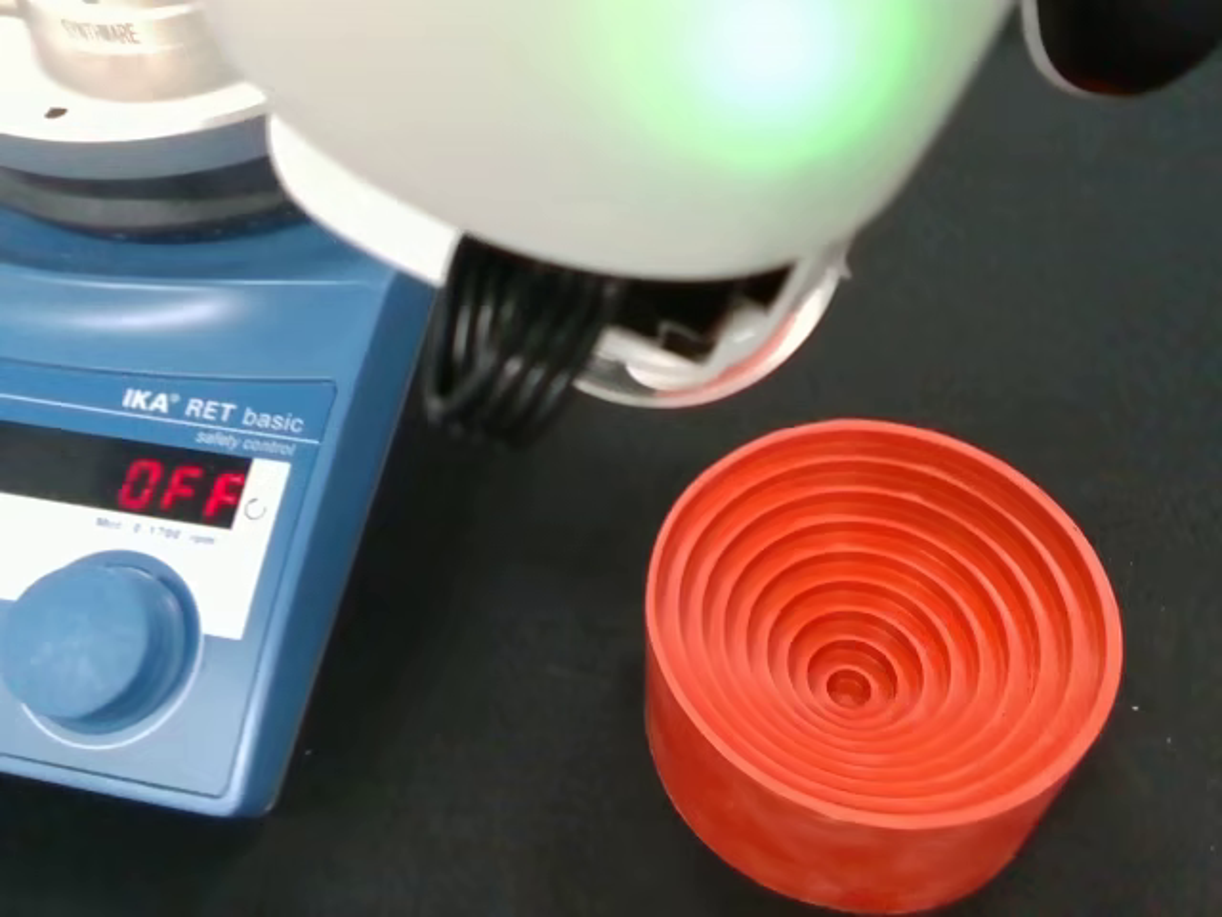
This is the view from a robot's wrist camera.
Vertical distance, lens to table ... 253 millimeters
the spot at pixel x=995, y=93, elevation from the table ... 0 millimeters
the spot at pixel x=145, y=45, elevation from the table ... 95 millimeters
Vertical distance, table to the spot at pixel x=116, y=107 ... 93 millimeters
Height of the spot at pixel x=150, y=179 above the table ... 79 millimeters
